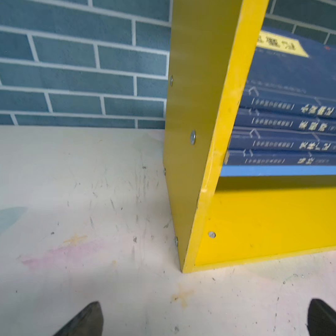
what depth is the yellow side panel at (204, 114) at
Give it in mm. Looks like 142 mm.
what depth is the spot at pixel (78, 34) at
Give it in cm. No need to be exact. It's 39 cm away.
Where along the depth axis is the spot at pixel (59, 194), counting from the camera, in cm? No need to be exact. About 31 cm.
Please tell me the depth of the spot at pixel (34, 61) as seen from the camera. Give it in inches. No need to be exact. Estimated at 16 in.
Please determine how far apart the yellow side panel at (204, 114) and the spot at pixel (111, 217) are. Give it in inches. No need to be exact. Somewhere around 8 in.
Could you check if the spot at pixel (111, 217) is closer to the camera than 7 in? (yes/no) No
